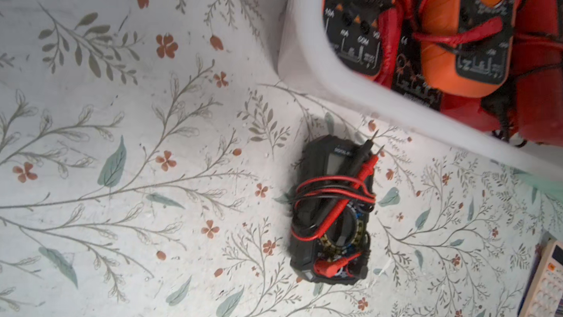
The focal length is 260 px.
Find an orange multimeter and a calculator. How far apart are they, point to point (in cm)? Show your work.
Orange multimeter: at (468, 2), depth ~ 19.5 cm
Calculator: at (548, 284), depth ~ 41.2 cm
Gap in the image plane ~ 41.1 cm
Depth gap = 41.2 - 19.5 = 21.7 cm
Distance = sqrt(gap in the image plane**2 + depth gap**2) = sqrt(41.1**2 + 21.7**2) = 46.5 cm
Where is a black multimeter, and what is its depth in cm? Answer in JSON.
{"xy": [330, 152], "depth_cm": 22.3}
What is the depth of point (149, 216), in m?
0.198
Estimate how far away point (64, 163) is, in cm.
17.6
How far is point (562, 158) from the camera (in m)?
0.253
